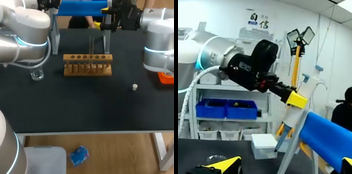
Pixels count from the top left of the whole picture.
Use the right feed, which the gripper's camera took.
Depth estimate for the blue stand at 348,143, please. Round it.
17 cm
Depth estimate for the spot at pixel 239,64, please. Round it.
30 cm
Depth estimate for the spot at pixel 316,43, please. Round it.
255 cm
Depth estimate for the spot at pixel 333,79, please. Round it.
269 cm
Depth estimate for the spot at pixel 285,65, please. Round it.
243 cm
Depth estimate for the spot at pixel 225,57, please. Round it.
31 cm
